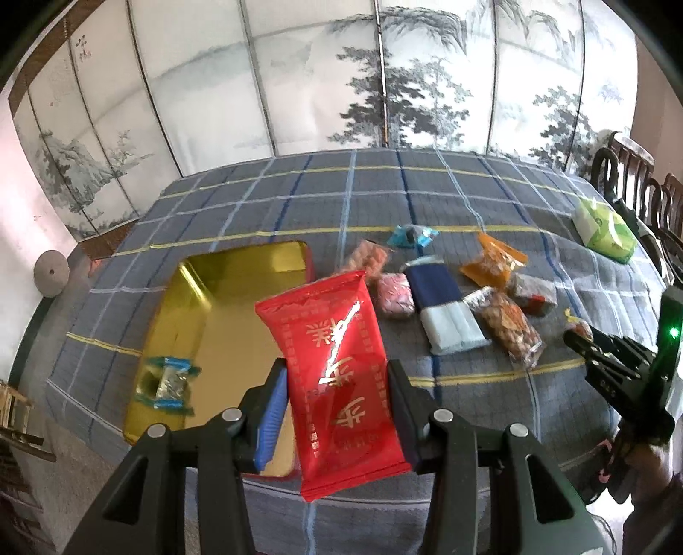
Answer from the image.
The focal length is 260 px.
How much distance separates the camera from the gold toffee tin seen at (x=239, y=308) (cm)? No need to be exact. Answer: Approximately 30 cm.
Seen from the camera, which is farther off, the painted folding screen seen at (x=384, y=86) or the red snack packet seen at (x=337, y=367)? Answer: I'd go with the painted folding screen.
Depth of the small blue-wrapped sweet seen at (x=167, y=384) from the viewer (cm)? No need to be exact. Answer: That's 22 cm.
